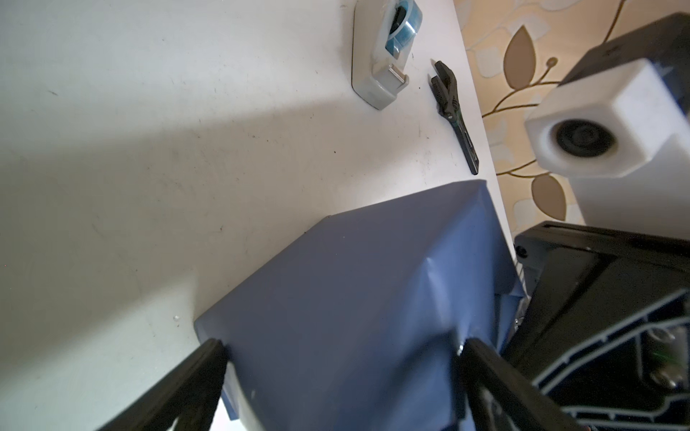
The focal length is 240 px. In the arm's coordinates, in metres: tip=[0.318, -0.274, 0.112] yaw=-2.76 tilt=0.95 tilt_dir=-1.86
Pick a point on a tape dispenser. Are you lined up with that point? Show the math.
Tape dispenser: at (376, 56)
Spot straight below the gripper: (342, 354)
Error right in the picture ≈ 0.096 m
Error up in the picture ≈ 0.235 m
Picture right, in the arm's axes = (cos(yaw), sin(yaw)) = (cos(-2.76), sin(-2.76)) = (-0.928, -0.372)
Picture up, in the arm's axes = (-sin(yaw), cos(yaw)) = (0.372, -0.928)
Move = error right × picture right + error up × picture up = 0.096 × (-0.928, -0.372) + 0.235 × (0.372, -0.928) = (-0.002, -0.254) m
New position = tip + move = (0.318, -0.274) + (-0.002, -0.254) = (0.316, -0.528) m
Distance to move = √((-0.002)² + (-0.254)²) = 0.254 m
Lined up (within 0.02 m)? 0.254 ≥ 0.02, so no
